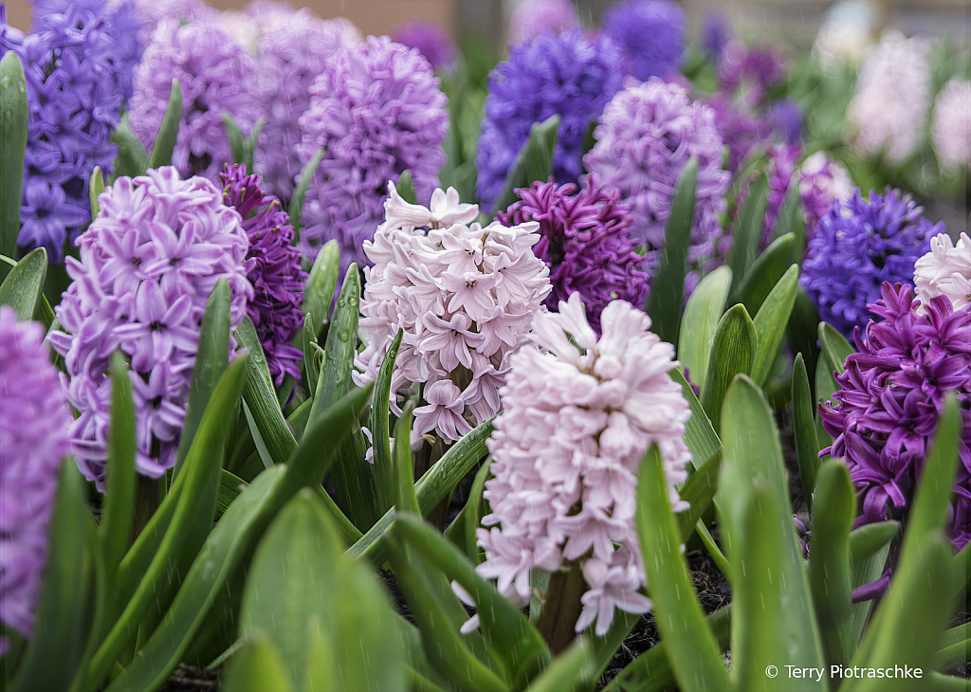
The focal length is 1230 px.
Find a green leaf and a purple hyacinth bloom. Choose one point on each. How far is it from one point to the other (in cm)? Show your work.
Green leaf: at (754, 541), depth ≈ 43.6 cm
Purple hyacinth bloom: at (146, 309), depth ≈ 48.1 cm
Offset in the image plane ≈ 24.3 cm
Depth offset = 48.1 − 43.6 = 4.5 cm
Total distance = √(offset in the image plane² + depth offset²) = √(24.3² + 4.5²) = 24.7 cm
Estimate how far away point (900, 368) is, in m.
0.537
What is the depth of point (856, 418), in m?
0.538
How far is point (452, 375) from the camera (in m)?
0.576
